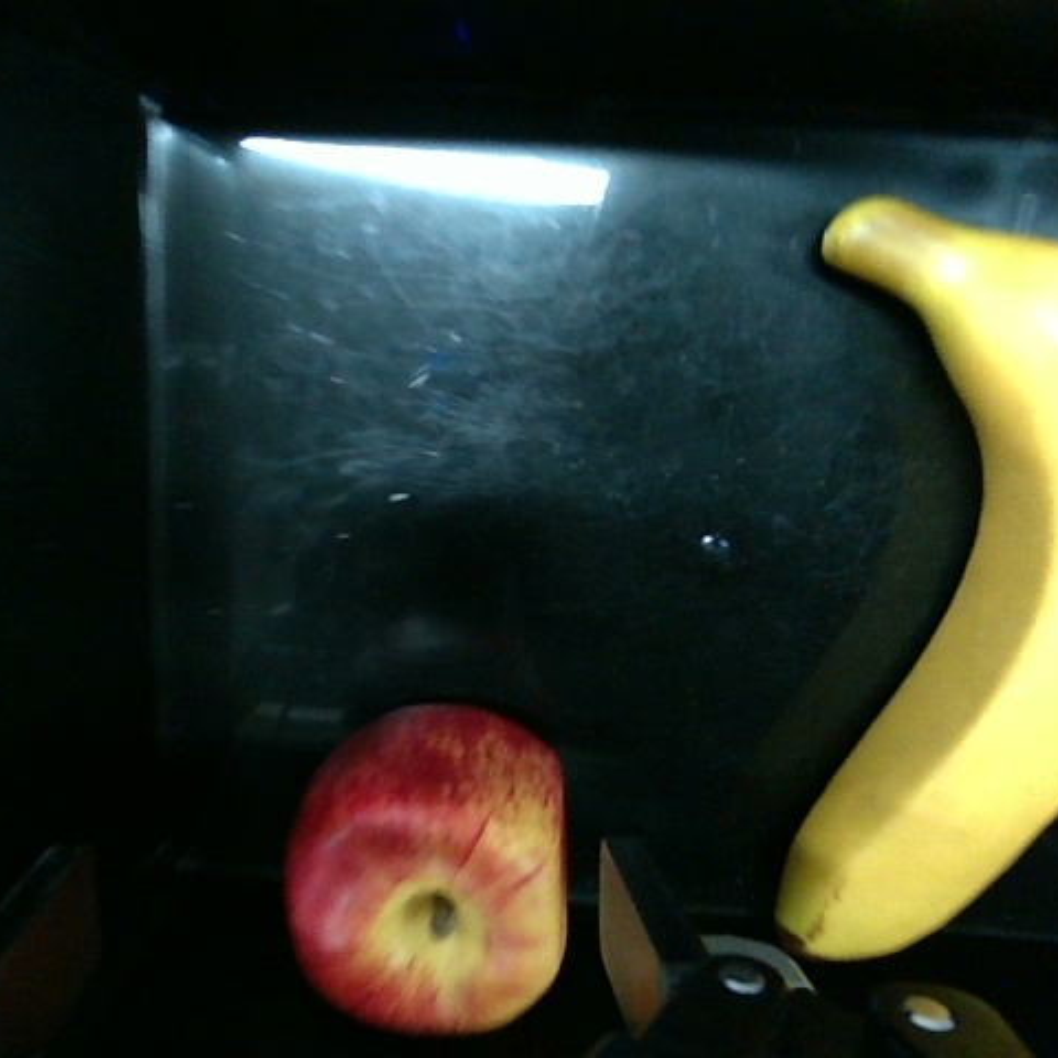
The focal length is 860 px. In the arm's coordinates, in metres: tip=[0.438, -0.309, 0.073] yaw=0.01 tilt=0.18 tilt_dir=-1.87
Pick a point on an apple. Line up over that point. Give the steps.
Apple: pixel (428, 900)
Going straight down, the gripper lands at: (368, 785)
Error right in the picture ≈ 0.014 m
Error up in the picture ≈ -0.024 m
Picture right, in the arm's axes = (cos(yaw), sin(yaw)) = (cos(0.01), sin(0.01)) = (1.000, 0.010)
Picture up, in the arm's axes = (-sin(yaw), cos(yaw)) = (-0.010, 1.000)
Move = error right × picture right + error up × picture up = 0.014 × (1.000, 0.010) + (-0.024) × (-0.010, 1.000) = (0.014, -0.024) m
Goal = tip + move = (0.438, -0.309) + (0.014, -0.024) = (0.452, -0.333) m
Distance to move = √(0.014² + (-0.024)²) = 0.028 m
Lined up before the move (within 0.02 m)? 0.028 ≥ 0.02, so no
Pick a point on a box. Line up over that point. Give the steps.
Box: pixel (360, 397)
Going straight down, the gripper lands at: (368, 785)
Error right in the picture ≈ -0.005 m
Error up in the picture ≈ 0.081 m
Picture right, in the arm's axes = (cos(yaw), sin(yaw)) = (cos(0.01), sin(0.01)) = (1.000, 0.010)
Picture up, in the arm's axes = (-sin(yaw), cos(yaw)) = (-0.010, 1.000)
Move = error right × picture right + error up × picture up = -0.005 × (1.000, 0.010) + 0.081 × (-0.010, 1.000) = (-0.006, 0.081) m
Goal = tip + move = (0.438, -0.309) + (-0.006, 0.081) = (0.432, -0.228) m
Distance to move = √((-0.006)² + 0.081²) = 0.081 m
Lined up before the move (within 0.02 m)? 0.081 ≥ 0.02, so no
